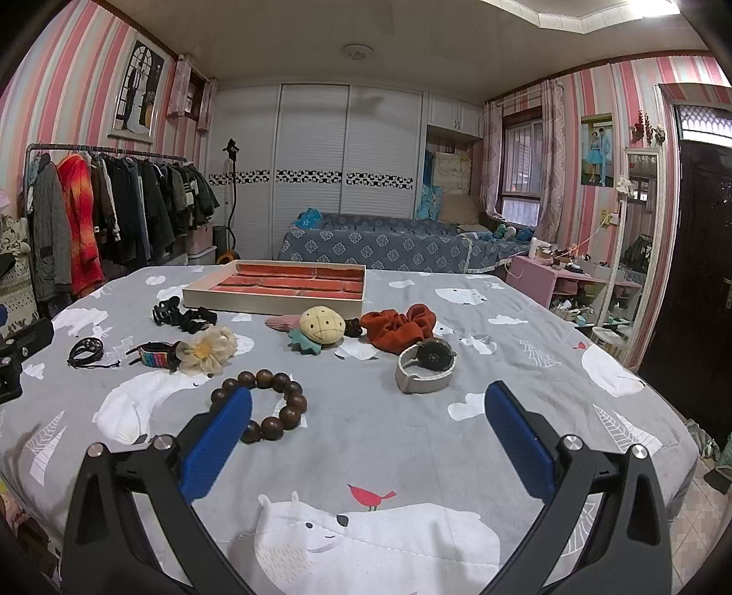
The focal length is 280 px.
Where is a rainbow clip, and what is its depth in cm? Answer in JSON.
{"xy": [153, 357], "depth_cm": 26.8}
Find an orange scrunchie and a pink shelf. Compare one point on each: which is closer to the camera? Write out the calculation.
Orange scrunchie: pixel (397, 327), depth ≈ 38.2 cm
Pink shelf: pixel (572, 284), depth ≈ 169.0 cm
Comparison: 38.2 < 169.0
Closer to the camera: orange scrunchie
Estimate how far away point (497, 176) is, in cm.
323.1
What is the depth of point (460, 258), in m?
1.949
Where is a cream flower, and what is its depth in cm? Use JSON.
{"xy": [206, 349], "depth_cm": 29.0}
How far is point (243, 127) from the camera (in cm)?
304.3
